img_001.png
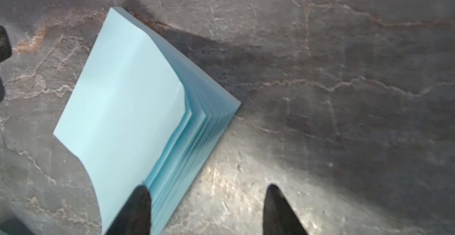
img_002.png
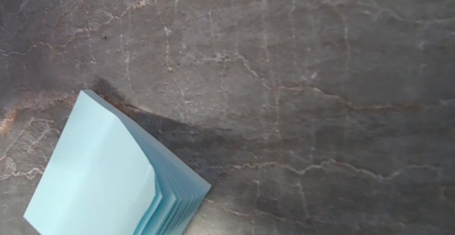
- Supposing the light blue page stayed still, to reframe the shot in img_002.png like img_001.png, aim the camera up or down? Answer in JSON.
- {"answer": "down"}
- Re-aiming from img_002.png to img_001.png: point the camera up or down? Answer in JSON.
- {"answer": "down"}
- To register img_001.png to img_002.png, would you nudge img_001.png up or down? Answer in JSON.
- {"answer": "down"}
